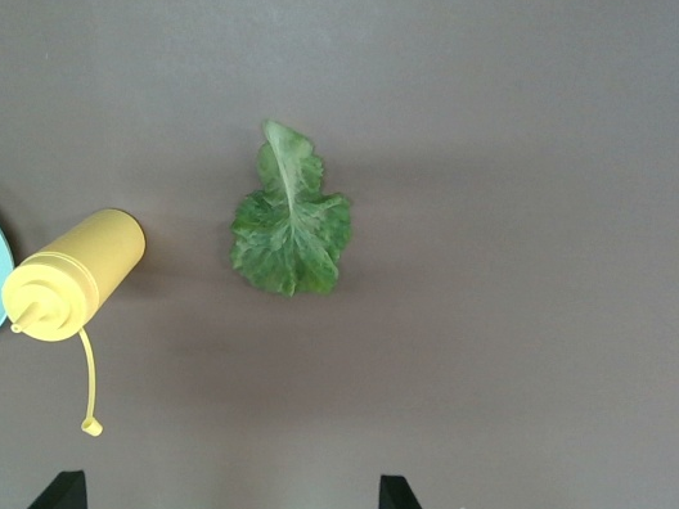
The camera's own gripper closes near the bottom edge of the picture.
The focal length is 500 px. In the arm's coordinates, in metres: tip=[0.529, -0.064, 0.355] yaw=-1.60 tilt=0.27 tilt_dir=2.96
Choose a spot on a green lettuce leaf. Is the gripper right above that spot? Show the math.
Green lettuce leaf: at (291, 230)
Spot straight below the gripper: (270, 233)
Error right in the picture ≈ 0.020 m
Error up in the picture ≈ 0.003 m
Picture right, in the arm's axes = (cos(yaw), sin(yaw)) = (cos(-1.60), sin(-1.60)) = (-0.029, -1.000)
Picture up, in the arm's axes = (-sin(yaw), cos(yaw)) = (1.000, -0.029)
Move = error right * picture right + error up * picture up = 0.020 * (-0.029, -1.000) + 0.003 * (1.000, -0.029) = (0.002, -0.020) m
New position = tip + move = (0.529, -0.064) + (0.002, -0.020) = (0.531, -0.084) m
Distance to move = sqrt(0.002^2 + (-0.020)^2) = 0.02010 m
Lined up (within 0.02 m)? 0.02010 >= 0.02, so no
